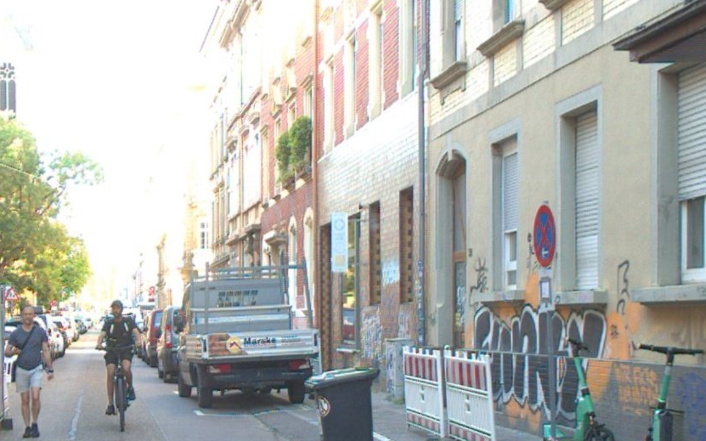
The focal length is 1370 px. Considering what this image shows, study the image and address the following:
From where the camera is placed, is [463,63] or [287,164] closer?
[463,63]

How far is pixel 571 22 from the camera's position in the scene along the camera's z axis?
17.0 metres

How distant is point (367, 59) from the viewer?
29.6 meters

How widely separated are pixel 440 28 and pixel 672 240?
32.6ft

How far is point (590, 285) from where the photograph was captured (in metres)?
16.6

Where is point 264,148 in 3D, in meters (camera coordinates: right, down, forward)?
(-3.06, -2.36, 47.43)

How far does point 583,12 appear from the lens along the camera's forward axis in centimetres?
1662

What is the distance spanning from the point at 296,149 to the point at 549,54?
1969cm

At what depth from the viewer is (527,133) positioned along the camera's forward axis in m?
18.6

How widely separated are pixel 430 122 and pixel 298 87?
16.3m

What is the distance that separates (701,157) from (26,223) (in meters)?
67.8

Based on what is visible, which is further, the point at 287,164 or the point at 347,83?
the point at 287,164

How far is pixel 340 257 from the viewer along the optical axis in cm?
2930

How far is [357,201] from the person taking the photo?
99.6ft

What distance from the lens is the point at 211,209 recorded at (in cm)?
6874

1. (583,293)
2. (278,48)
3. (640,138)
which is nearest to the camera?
(640,138)

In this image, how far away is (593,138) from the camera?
16.7 m

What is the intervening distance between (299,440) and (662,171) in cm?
647

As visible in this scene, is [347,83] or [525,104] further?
[347,83]

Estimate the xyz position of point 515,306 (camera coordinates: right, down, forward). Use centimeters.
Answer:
(218, 111, 1890)

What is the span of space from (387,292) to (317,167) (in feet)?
29.7

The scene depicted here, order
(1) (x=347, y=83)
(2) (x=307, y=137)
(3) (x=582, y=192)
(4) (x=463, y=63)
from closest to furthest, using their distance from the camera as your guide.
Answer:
(3) (x=582, y=192) < (4) (x=463, y=63) < (1) (x=347, y=83) < (2) (x=307, y=137)

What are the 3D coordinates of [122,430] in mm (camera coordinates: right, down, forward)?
(-3218, 2804, 18960)
